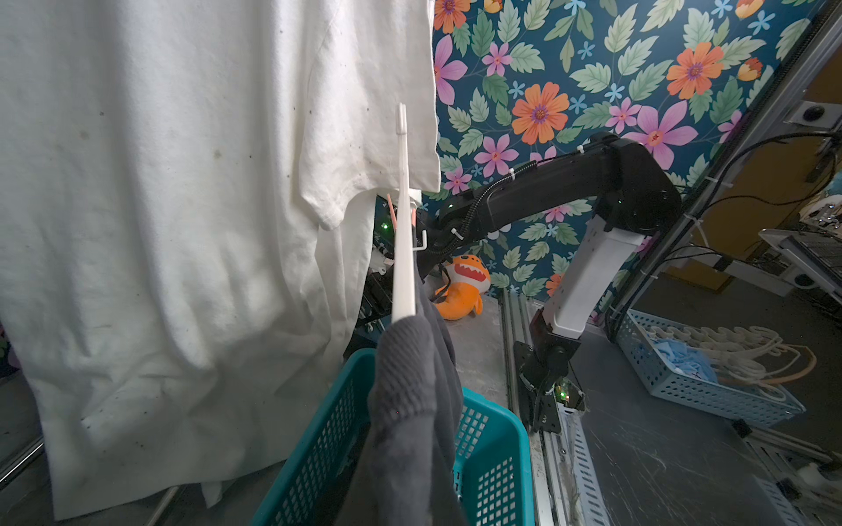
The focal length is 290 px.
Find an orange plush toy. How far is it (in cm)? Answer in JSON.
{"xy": [469, 275], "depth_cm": 74.6}
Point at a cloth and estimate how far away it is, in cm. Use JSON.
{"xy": [685, 358], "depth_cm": 68.2}
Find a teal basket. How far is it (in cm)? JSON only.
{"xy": [492, 468], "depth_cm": 40.7}
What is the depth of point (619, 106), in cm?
64.4
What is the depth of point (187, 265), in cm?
29.5
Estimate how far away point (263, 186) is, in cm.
29.7
